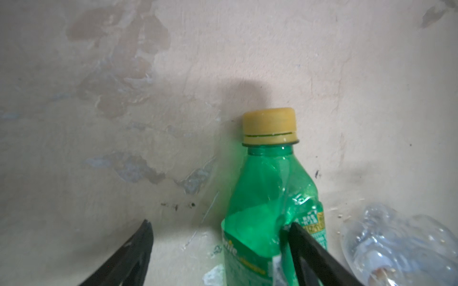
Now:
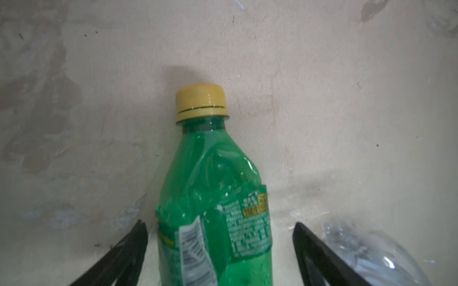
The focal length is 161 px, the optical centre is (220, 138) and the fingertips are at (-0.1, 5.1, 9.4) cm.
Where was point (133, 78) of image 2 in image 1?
[222, 35]
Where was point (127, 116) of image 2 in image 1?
[211, 74]
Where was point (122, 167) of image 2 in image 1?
[198, 127]
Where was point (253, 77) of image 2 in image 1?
[328, 59]
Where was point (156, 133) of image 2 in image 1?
[235, 98]
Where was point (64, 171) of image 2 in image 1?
[141, 121]
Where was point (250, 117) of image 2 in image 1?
[319, 98]
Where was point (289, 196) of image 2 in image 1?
[337, 180]
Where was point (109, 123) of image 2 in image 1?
[192, 78]
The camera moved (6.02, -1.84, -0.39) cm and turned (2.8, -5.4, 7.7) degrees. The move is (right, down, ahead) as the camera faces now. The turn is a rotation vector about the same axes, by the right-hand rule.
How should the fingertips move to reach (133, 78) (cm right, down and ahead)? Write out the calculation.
Same point in image 1: (222, 35)
Lens distortion: small
With the camera's turn undone = (222, 35) rotated by (-2.8, 5.4, -7.7) degrees = (224, 45)
Parallax in x = 224 - 133 = 91 px
Pixels from centre = 224 - 220 = 4 px
Depth = (focal length * move right - pixels from centre * move ahead) / parallax = (161 * 6.02 - 4 * (-0.39)) / 91 = (969.22 - (-1.56)) / 91 = 970.78 / 91 = 10.7 cm
Right of the camera ~ -5.7 cm
Down from the camera ~ -3.7 cm
Offset = (right, down, depth) - fingertips = (-5.7, -3.7, 10.7) - (-0.1, 5.1, 9.4) = (-5.6, -8.8, 1.3) cm
Would the fingertips close on that exact spot? no
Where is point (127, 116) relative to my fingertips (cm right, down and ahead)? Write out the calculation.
Same point in image 1: (211, 74)
Lens distortion: small
With the camera's turn undone = (211, 74) rotated by (-2.8, 5.4, -7.7) degrees = (218, 84)
Parallax in x = 218 - 127 = 91 px
Pixels from centre = 218 - 220 = -2 px
Depth = (focal length * move right - pixels from centre * move ahead) / parallax = (161 * 6.02 - (-2) * (-0.39)) / 91 = (969.22 - 0.78) / 91 = 968.44 / 91 = 10.6 cm
Right of the camera ~ -6.1 cm
Down from the camera ~ -1.3 cm
Offset = (right, down, depth) - fingertips = (-6.1, -1.3, 10.6) - (-0.1, 5.1, 9.4) = (-6.0, -6.4, 1.2) cm
Would the fingertips close on that exact spot? no
